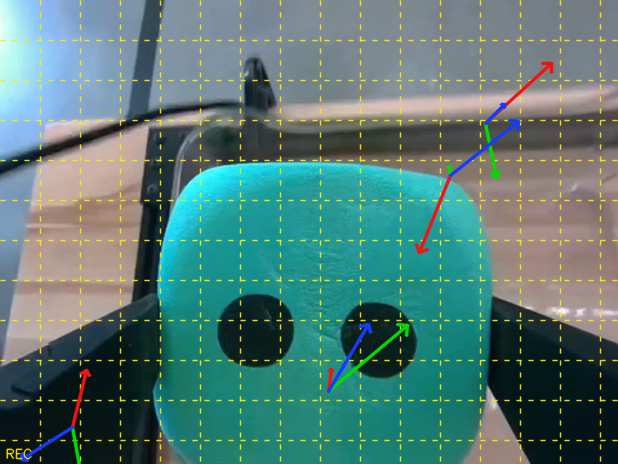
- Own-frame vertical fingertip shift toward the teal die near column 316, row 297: Up.
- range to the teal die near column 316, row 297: 92 mm.
